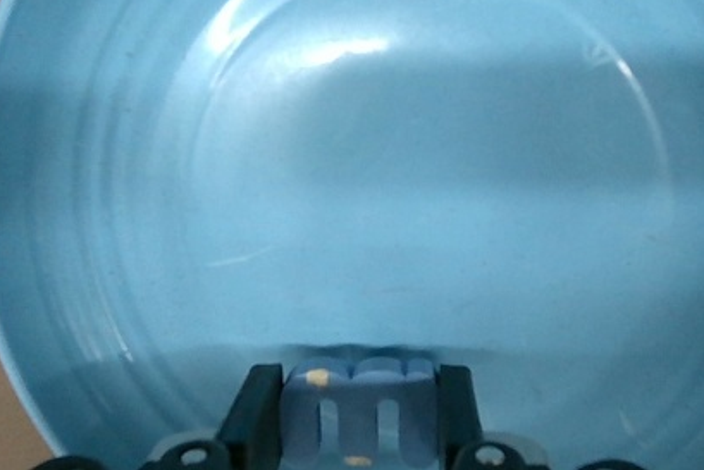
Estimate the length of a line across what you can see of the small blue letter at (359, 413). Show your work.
True span ≈ 2.4 cm
Opposite edges: (359, 360), (359, 463)
Span in pixels = 463 − 360 = 103 px
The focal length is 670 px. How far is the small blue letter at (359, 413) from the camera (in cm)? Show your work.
Depth = focal length × true span ÷ span in pixels = 670 × 2.4 ÷ 103 = 15.6 cm
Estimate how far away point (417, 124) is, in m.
0.158
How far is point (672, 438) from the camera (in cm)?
15.8
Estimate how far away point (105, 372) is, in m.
0.166
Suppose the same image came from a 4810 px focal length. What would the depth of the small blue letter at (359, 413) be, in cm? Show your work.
Depth = focal length × true span ÷ span in pixels = 4810 × 2.4 ÷ 103 = 112.1 cm
